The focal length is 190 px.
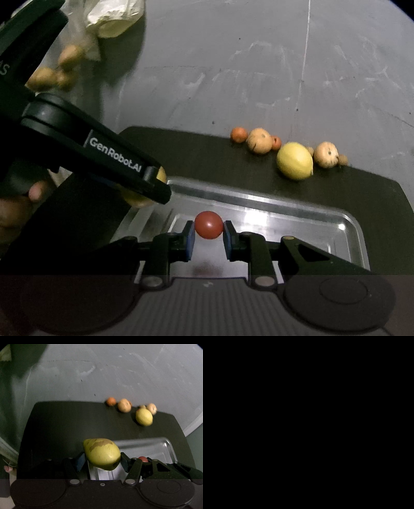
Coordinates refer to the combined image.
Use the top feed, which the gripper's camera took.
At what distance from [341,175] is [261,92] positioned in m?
0.219

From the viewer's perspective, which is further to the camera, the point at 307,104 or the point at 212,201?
the point at 307,104

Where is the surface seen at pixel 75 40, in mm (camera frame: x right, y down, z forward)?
(-279, -279, 237)

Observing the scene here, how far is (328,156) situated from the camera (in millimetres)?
293

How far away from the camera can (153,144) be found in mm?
354

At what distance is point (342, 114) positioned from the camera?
0.281 metres

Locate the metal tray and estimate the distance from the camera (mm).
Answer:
(258, 200), 236 mm

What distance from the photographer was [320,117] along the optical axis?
0.985 feet

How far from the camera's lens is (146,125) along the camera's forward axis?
425 millimetres

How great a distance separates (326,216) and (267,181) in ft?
0.345

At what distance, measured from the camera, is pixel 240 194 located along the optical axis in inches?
9.50

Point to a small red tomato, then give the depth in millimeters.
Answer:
(208, 225), 146 millimeters

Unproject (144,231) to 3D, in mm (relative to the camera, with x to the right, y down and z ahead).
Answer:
(-81, 65, 215)

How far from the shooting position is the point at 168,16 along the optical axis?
0.254m

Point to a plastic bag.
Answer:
(113, 18)

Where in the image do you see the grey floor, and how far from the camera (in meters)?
(232, 64), 0.294 meters

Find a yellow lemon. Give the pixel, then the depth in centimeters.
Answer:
[295, 160], 26.3 centimeters

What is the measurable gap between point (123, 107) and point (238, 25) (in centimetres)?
31.9

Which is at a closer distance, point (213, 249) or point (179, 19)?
point (213, 249)

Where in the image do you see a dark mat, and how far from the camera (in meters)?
(207,160), 0.321 meters

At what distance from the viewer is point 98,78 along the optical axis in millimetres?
373

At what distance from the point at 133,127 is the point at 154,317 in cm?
43.0

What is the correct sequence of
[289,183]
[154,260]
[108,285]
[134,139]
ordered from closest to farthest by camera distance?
1. [108,285]
2. [154,260]
3. [289,183]
4. [134,139]
